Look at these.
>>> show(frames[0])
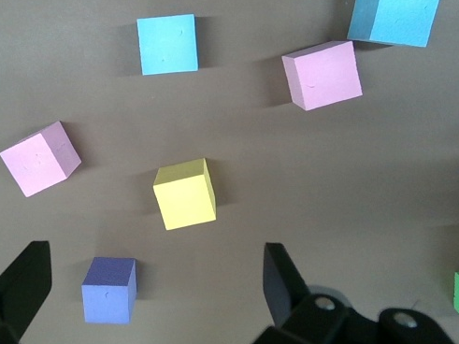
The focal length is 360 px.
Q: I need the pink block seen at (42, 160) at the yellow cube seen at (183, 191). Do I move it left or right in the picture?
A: Right.
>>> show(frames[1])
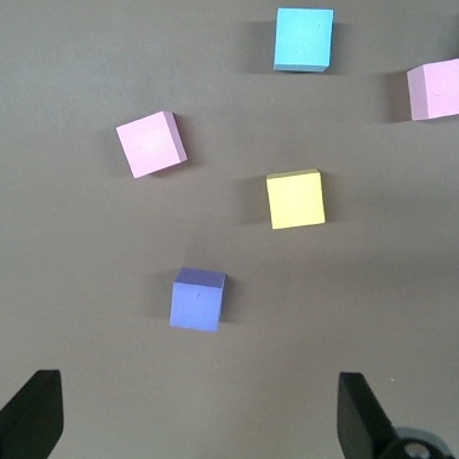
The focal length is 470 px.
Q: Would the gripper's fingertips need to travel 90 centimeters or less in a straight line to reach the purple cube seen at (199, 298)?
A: Yes.
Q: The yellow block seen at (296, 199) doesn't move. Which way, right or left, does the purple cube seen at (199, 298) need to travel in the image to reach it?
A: Right.
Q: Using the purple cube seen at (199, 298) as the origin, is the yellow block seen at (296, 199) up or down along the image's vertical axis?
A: Up.
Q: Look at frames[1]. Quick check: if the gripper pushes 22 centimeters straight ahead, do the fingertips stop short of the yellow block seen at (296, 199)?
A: Yes.
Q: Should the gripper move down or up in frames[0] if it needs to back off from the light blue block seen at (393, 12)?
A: Down.
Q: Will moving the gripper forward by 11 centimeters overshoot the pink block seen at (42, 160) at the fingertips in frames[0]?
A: No.
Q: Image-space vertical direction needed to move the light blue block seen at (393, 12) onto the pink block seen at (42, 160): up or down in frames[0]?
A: Down.
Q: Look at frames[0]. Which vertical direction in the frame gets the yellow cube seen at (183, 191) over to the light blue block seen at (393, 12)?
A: Up.
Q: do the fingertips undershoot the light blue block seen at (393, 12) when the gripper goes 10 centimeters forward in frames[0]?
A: Yes.
